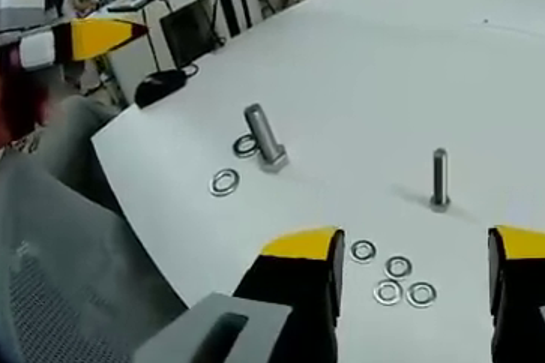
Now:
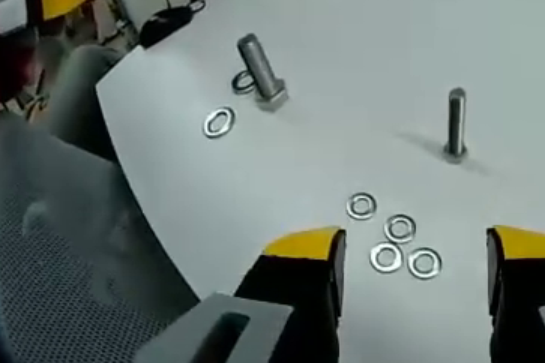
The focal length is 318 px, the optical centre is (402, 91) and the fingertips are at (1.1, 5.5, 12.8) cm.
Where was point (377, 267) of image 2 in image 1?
[379, 301]
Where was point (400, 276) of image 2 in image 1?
[399, 307]
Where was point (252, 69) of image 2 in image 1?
[257, 135]
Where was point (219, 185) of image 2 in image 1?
[229, 237]
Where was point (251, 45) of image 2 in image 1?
[256, 114]
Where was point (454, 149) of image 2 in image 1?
[439, 200]
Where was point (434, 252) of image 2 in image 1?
[429, 285]
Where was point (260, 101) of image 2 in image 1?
[263, 163]
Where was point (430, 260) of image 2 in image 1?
[425, 292]
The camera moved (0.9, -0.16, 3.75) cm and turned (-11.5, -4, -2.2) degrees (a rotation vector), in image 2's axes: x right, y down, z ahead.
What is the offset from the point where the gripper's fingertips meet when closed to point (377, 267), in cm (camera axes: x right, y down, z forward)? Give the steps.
Same point in image 1: (379, 301)
Lens distortion: too large to triangulate
Estimated depth ≈ 16.3 cm
Right of the camera ≈ -1.5 cm
Down from the camera ≈ 10.2 cm
From the fingertips = (right, down, depth) - fingertips = (-1.5, 10.2, 16.3) - (1.1, 5.5, 12.8) = (-2.6, 4.7, 3.5) cm
If I closed now, would that point be between the fingertips? no
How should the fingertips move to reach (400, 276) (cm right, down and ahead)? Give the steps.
Same point in image 1: (399, 307)
Lens distortion: too large to triangulate
Estimated depth ≈ 15.8 cm
Right of the camera ≈ -0.2 cm
Down from the camera ≈ 10.5 cm
From the fingertips = (right, down, depth) - fingertips = (-0.2, 10.5, 15.8) - (1.1, 5.5, 12.8) = (-1.3, 5.0, 3.0) cm
If I closed now, would that point be between the fingertips? no
